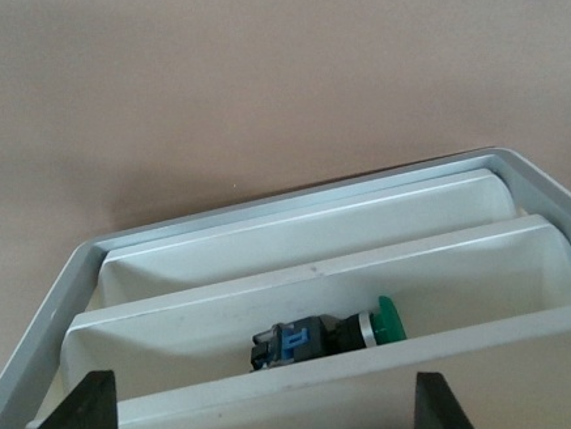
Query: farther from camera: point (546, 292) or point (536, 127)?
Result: point (536, 127)
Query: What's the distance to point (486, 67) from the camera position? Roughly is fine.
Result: 0.30 meters
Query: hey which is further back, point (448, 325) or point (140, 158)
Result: point (140, 158)
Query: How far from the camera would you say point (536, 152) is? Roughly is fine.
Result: 0.32 meters
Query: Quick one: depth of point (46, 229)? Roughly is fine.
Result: 0.34 meters
